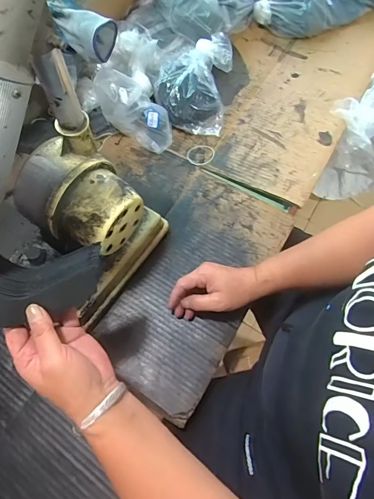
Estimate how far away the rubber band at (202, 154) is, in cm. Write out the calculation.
Edge pixels: (185, 155), (214, 155)
Real size: about 5.7 cm
Apparent size = 214 - 185 = 29 px
Focal length: about 360 px
Distance from the camera = focal length * real size / apparent size = 360 * 5.7 / 29 = 70.8 cm
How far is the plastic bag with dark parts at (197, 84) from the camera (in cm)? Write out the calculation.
Edge pixels: (216, 34), (216, 136)
Real size: about 21.0 cm
Apparent size = 136 - 34 = 102 px
Distance from the camera = focal length * real size / apparent size = 360 * 21.0 / 102 = 74.1 cm
